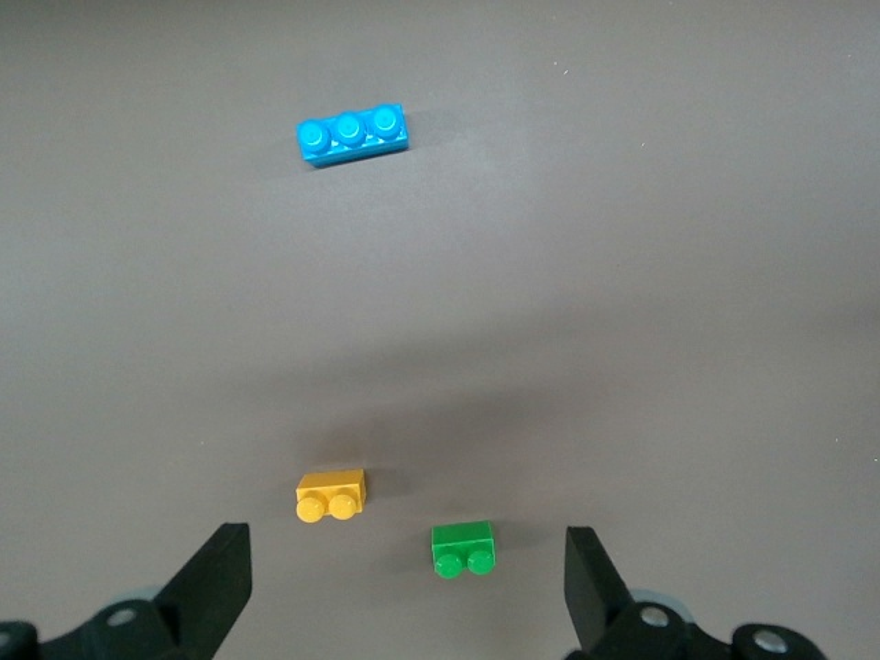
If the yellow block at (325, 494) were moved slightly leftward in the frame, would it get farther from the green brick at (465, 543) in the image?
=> Yes
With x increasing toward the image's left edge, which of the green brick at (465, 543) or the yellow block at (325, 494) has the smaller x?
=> The green brick
